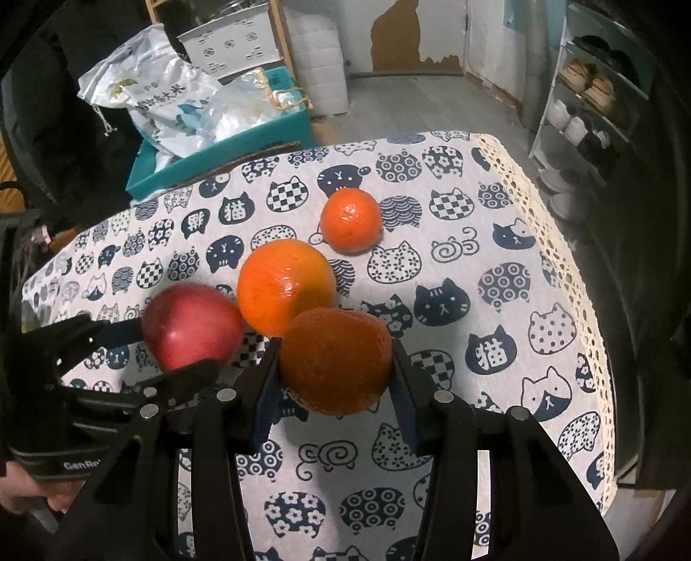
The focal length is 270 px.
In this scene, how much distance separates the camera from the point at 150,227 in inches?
10.01

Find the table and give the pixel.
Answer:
[570,269]

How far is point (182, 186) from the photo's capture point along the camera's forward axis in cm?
38.5

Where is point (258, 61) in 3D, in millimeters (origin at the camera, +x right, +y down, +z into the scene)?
(-177, -515, 453)

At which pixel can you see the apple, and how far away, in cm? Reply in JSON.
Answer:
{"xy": [192, 326], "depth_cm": 13.9}

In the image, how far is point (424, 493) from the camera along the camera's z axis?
4.77 inches

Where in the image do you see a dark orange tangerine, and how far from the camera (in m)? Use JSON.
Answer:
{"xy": [334, 360], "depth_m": 0.089}

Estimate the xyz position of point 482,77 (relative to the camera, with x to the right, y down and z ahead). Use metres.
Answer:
(0.843, -1.150, 1.009)

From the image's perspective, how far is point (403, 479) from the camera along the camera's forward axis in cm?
13.0

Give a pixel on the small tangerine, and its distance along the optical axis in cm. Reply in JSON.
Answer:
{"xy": [351, 220], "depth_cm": 18.2}

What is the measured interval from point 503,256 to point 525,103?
1.191m

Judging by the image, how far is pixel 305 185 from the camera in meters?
0.232

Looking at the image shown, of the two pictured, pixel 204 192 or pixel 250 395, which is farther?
pixel 204 192

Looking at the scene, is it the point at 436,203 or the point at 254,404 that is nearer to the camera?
the point at 254,404

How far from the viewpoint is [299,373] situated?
0.305 ft

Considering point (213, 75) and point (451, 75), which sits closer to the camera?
point (213, 75)

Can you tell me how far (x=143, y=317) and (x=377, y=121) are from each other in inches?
41.11

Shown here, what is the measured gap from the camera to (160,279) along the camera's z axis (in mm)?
232

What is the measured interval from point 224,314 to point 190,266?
110mm

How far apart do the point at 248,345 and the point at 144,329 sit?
0.081m

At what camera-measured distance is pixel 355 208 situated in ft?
0.596
